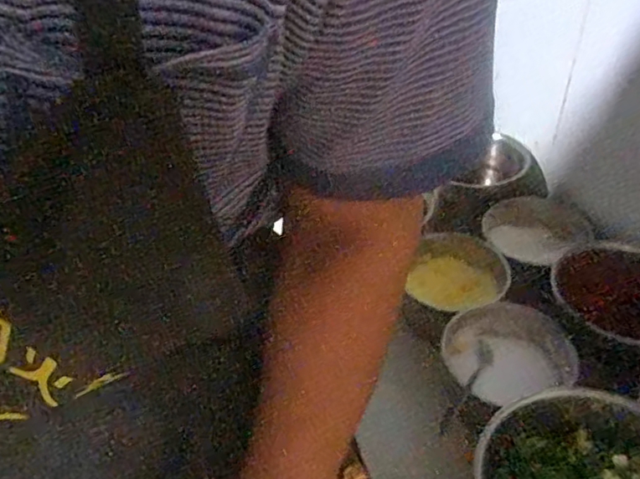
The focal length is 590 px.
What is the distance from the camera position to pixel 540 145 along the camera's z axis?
725mm

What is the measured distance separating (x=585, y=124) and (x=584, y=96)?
0.104 ft

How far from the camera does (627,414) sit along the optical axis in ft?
1.50

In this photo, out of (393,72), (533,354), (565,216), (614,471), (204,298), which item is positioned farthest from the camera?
(565,216)

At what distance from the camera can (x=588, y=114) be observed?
2.174 feet

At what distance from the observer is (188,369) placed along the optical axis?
345mm

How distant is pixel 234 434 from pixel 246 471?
0.02 meters

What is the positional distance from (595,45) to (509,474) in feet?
1.46

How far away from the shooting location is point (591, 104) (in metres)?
0.65

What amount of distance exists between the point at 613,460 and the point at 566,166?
36.7cm

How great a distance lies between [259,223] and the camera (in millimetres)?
321

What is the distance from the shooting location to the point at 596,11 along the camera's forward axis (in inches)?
23.89

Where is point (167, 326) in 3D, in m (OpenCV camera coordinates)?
(-0.086, 0.049, 0.332)

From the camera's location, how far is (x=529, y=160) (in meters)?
0.74

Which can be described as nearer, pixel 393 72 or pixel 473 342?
pixel 393 72

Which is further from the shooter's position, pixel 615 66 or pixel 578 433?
pixel 615 66

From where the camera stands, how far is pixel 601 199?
2.215ft

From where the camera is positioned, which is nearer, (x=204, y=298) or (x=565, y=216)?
(x=204, y=298)

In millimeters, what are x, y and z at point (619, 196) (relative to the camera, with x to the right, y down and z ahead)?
(333, -48, 652)

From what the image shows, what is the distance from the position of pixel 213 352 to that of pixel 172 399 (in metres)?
0.04

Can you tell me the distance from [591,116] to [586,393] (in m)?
0.33

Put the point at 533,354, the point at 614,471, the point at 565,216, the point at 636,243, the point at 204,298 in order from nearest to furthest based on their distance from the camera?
the point at 204,298 → the point at 614,471 → the point at 533,354 → the point at 636,243 → the point at 565,216

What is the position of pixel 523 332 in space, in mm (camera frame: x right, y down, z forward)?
(199, 91, 574)
